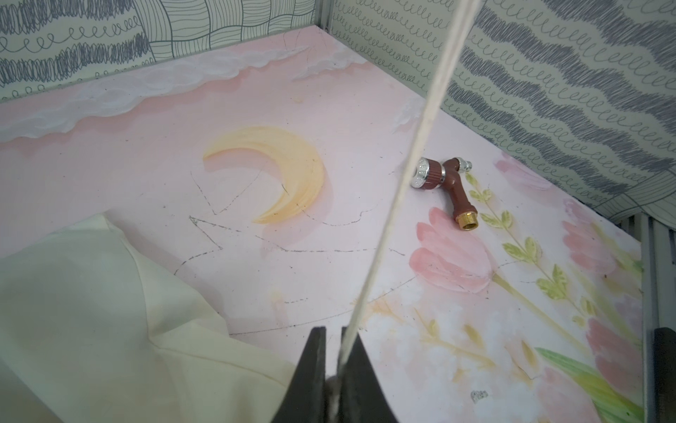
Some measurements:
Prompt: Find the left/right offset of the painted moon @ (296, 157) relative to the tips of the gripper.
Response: 50 millimeters to the left.

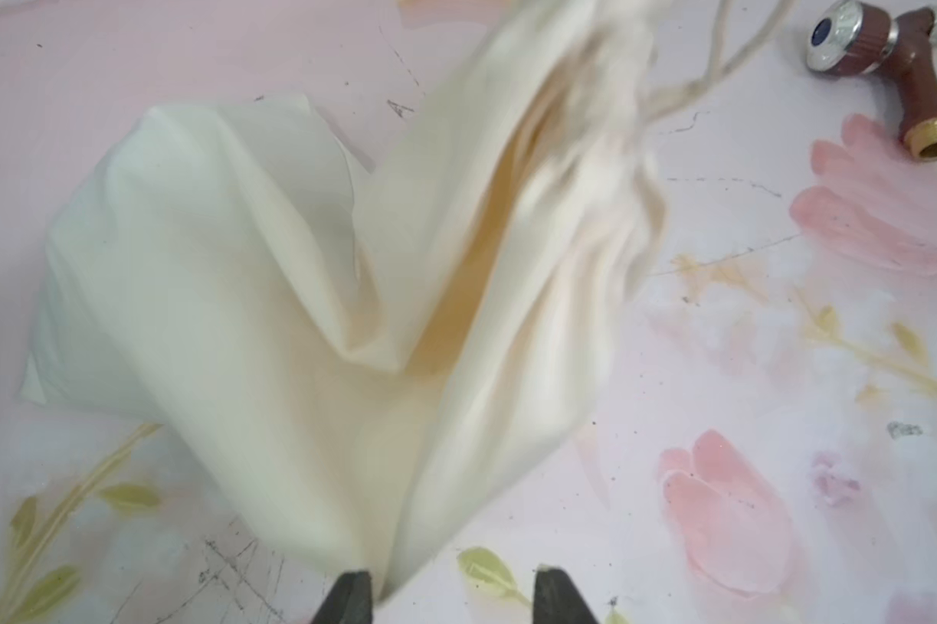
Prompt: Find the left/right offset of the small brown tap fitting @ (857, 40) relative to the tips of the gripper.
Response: 245 millimeters to the right.

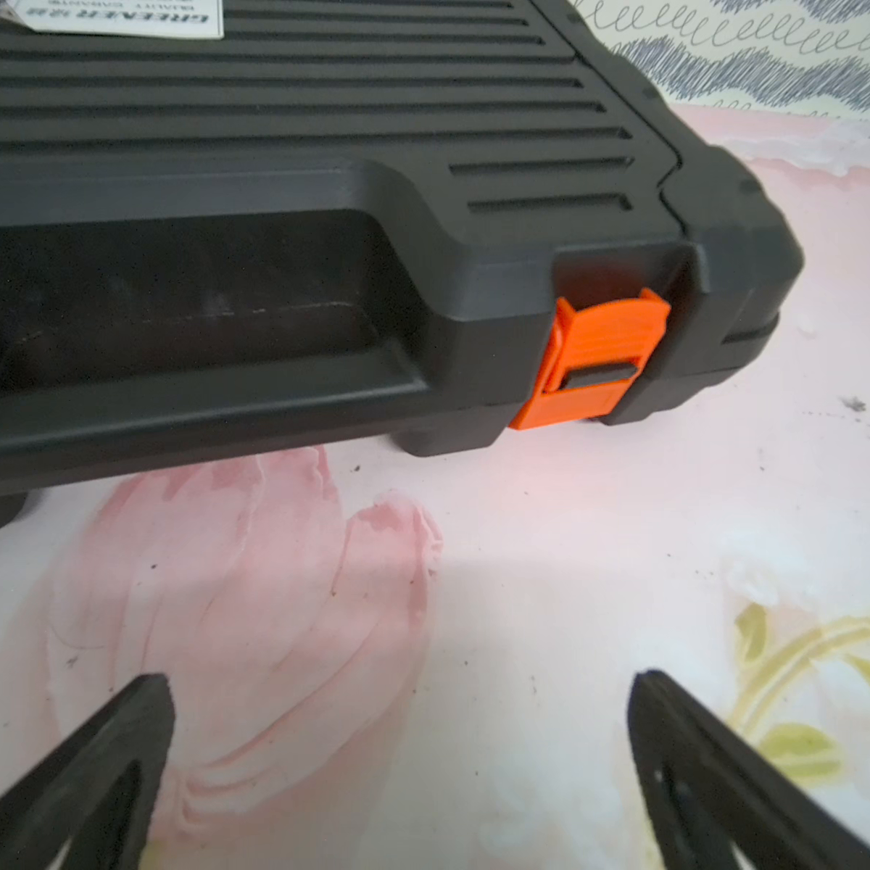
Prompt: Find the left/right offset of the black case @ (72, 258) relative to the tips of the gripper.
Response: 83 millimeters to the left.

